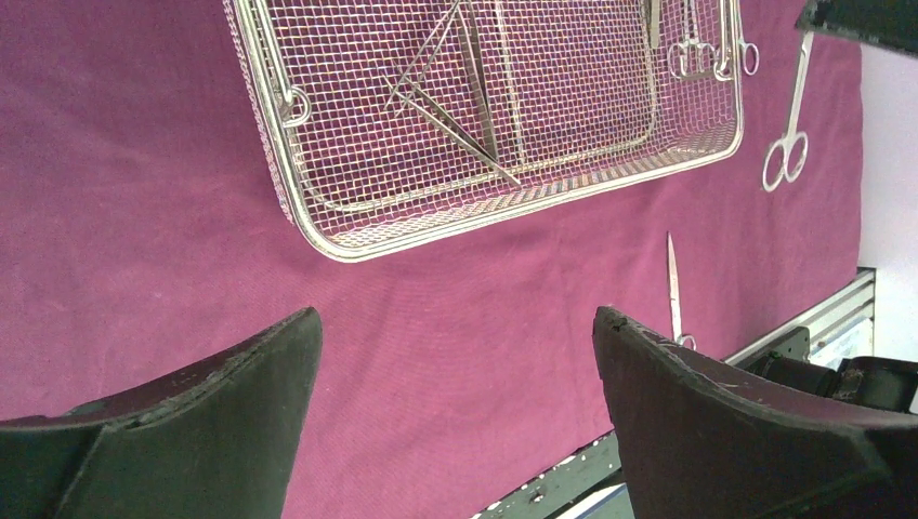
Q1. Where is the cloth near x=157, y=262 left-right relative to the gripper fingers, and how far (centimeters)? Digits only. Positive means left.
A1. 15.1

Q2. How far away is the scissors near x=677, y=327 from the hand's fingertips (centimeters)? Digits only.
A2. 37.1

Q3. How far is the cloth near x=157, y=262 in front of your fingers, counting only the gripper's forward direction (centimeters)? Digits only.
A3. 6.6

